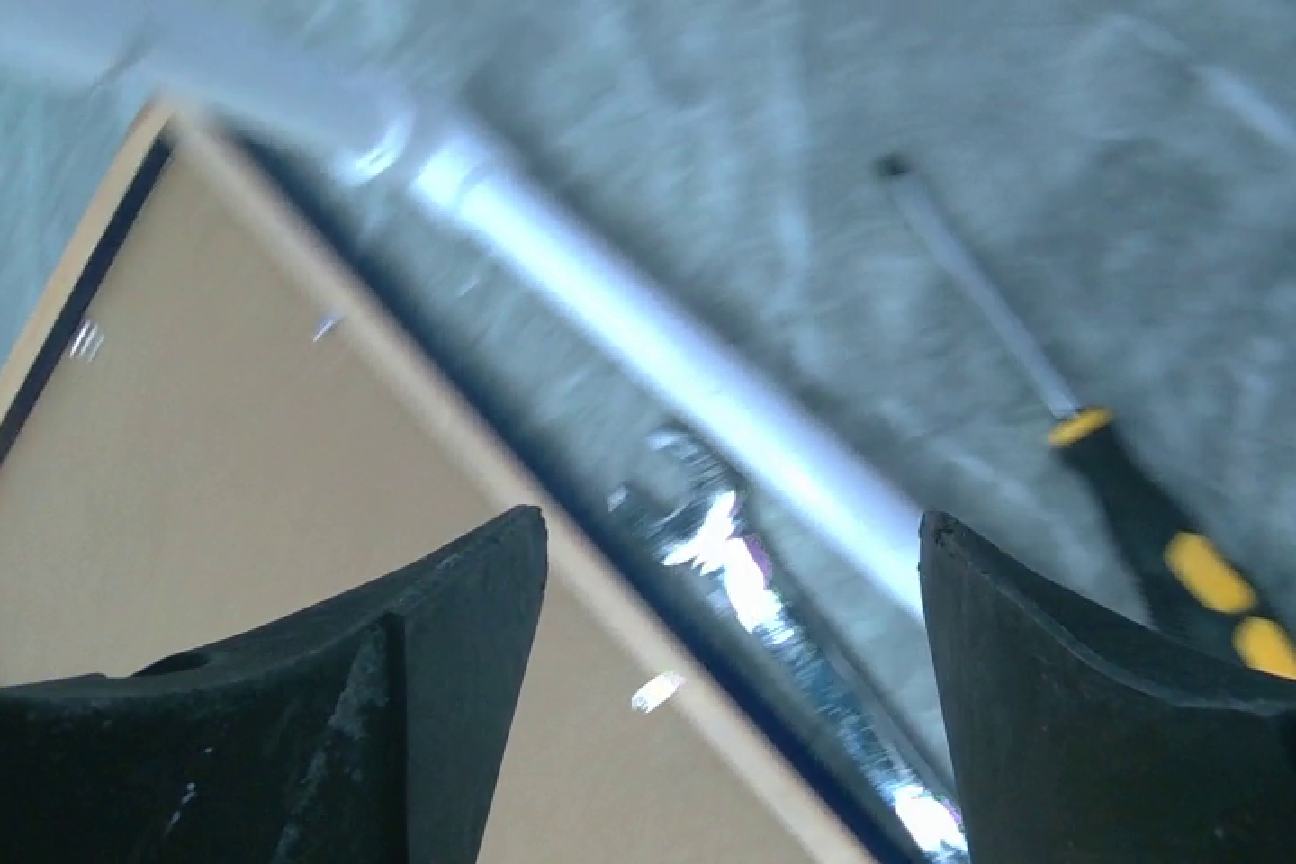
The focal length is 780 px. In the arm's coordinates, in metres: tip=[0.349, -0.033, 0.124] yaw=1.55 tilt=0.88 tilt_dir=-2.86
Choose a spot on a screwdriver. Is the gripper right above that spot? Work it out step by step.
Screwdriver: pixel (1208, 611)
Spot straight below the gripper: (846, 478)
Offset right in the picture ≈ 0.097 m
Offset up in the picture ≈ -0.032 m
Picture right, in the arm's axes = (cos(yaw), sin(yaw)) = (cos(1.55), sin(1.55)) = (0.021, 1.000)
Picture up, in the arm's axes = (-sin(yaw), cos(yaw)) = (-1.000, 0.021)
Move = offset right × picture right + offset up × picture up = 0.097 × (0.021, 1.000) + (-0.032) × (-1.000, 0.021) = (0.034, 0.096) m
Target = tip + move = (0.349, -0.033) + (0.034, 0.096) = (0.383, 0.063) m
Length of the move = √(0.034² + 0.096²) = 0.102 m
Lined up (within 0.02 m)? 0.102 ≥ 0.02, so no
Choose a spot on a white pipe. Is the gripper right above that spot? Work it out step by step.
White pipe: pixel (197, 54)
Spot straight below the gripper: (846, 478)
Offset right in the picture ≈ -0.141 m
Offset up in the picture ≈ 0.110 m
Picture right, in the arm's axes = (cos(yaw), sin(yaw)) = (cos(1.55), sin(1.55)) = (0.021, 1.000)
Picture up, in the arm's axes = (-sin(yaw), cos(yaw)) = (-1.000, 0.021)
Move = offset right × picture right + offset up × picture up = -0.141 × (0.021, 1.000) + 0.110 × (-1.000, 0.021) = (-0.113, -0.139) m
Target = tip + move = (0.349, -0.033) + (-0.113, -0.139) = (0.236, -0.172) m
Length of the move = √((-0.113)² + (-0.139)²) = 0.179 m
Lined up (within 0.02 m)? 0.179 ≥ 0.02, so no
